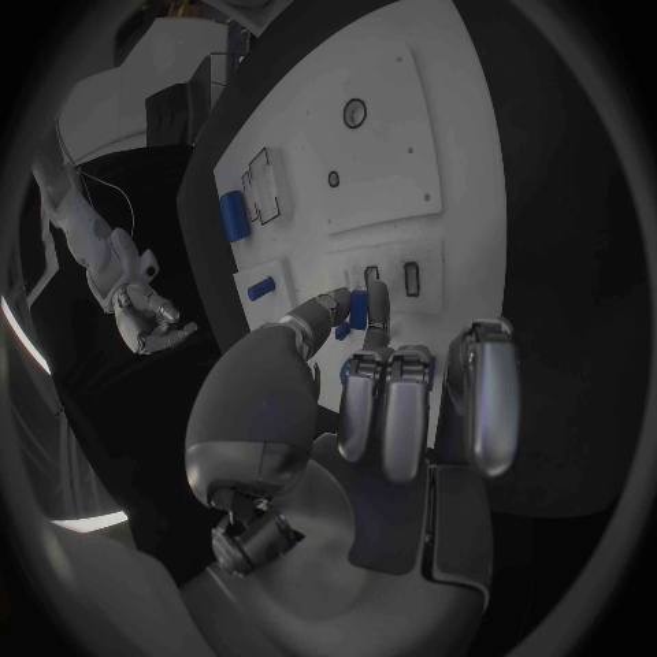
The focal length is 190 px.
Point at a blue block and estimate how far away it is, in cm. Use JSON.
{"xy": [233, 212], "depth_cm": 22.7}
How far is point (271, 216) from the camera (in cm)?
19.5
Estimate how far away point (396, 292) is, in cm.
15.9
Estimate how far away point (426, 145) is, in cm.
9.7
